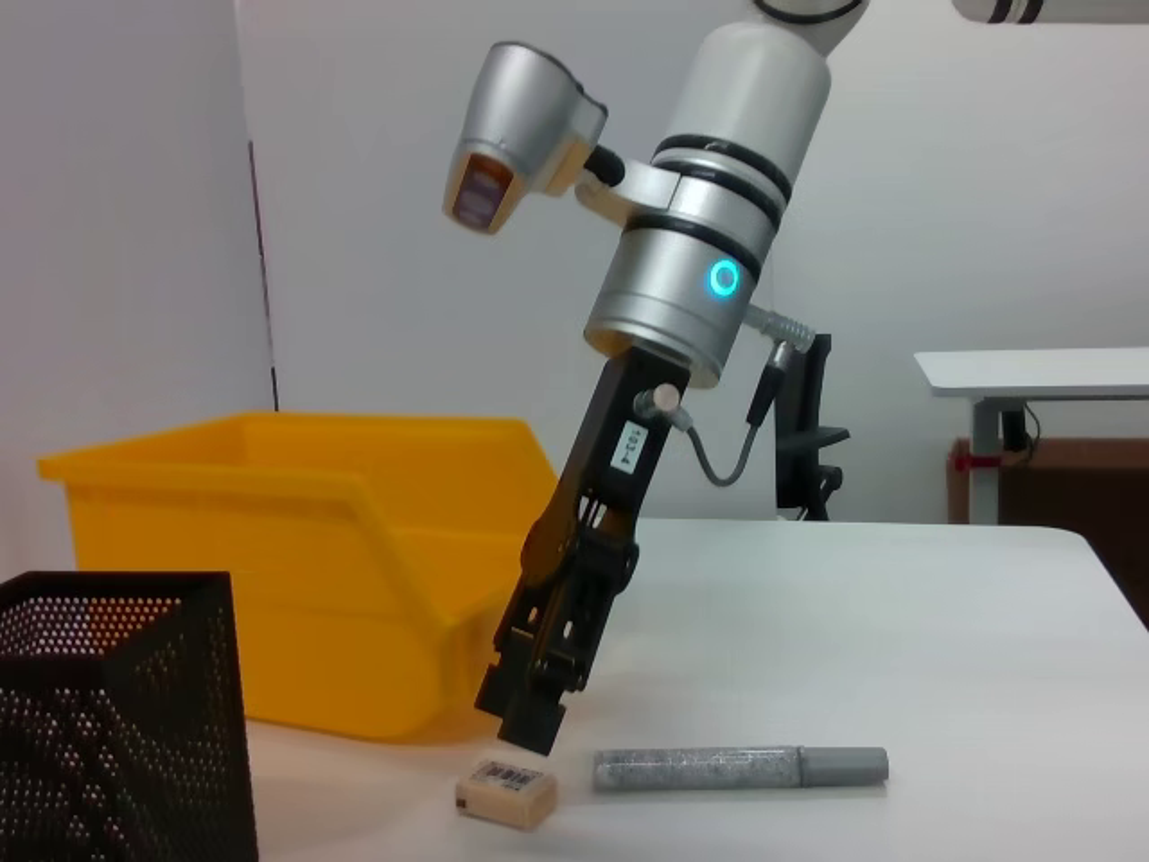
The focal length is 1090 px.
Question: distance from camera to the eraser? Answer in a sentence.
Answer: From where the picture was taken, the eraser is about 15.7 in away.

Question: What's the minimum gripper opening that fits around the eraser? Answer in a sentence.
Answer: For the eraser, the width is 0.9 in.

Question: What is the longest dimension of the eraser? Answer in a sentence.
Answer: In the real world, the longest dimension of the eraser is about 1.4 in.

